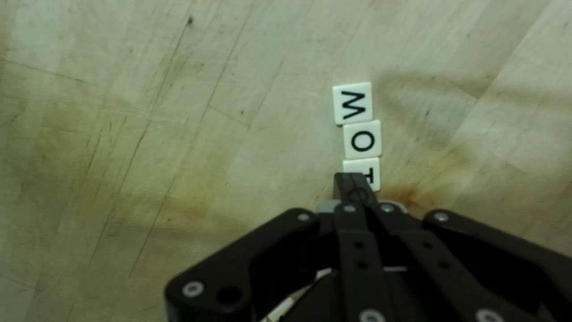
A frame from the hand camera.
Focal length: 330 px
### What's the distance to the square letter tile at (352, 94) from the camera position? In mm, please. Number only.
159

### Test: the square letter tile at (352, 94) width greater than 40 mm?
no

